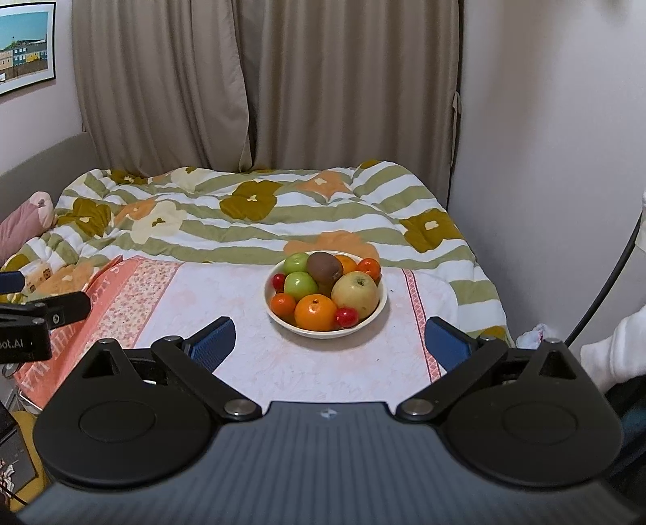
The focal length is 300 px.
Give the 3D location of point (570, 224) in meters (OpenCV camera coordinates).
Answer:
(0.661, -0.070, 0.619)

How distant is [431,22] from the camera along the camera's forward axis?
3.493ft

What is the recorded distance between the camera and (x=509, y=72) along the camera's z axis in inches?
31.41

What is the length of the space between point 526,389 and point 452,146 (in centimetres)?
154.0

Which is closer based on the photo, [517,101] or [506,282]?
[517,101]

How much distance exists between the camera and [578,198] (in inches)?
22.78

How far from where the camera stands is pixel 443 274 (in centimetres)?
76.1

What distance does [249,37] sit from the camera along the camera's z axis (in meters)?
1.14

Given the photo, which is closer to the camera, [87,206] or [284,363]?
[284,363]

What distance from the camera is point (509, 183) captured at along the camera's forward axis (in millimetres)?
934

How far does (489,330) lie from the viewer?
619mm

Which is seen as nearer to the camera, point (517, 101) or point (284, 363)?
point (284, 363)

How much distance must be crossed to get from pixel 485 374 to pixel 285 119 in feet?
4.95

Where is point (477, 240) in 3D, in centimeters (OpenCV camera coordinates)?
(66.5, -4.2, 122.0)

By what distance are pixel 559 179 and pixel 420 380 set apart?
71.5cm

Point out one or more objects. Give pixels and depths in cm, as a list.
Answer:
- pink cloth (226,307): 47.9 cm
- cream bowl (365,321): 41.1 cm
- brown kiwi (324,267): 45.4 cm
- striped flowered duvet (259,218): 108.1 cm
- wall (545,121): 66.9 cm
- yellow pear-like apple (358,294): 42.3 cm

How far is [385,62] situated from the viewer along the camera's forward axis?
1.21m

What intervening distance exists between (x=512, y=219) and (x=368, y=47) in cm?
99.7
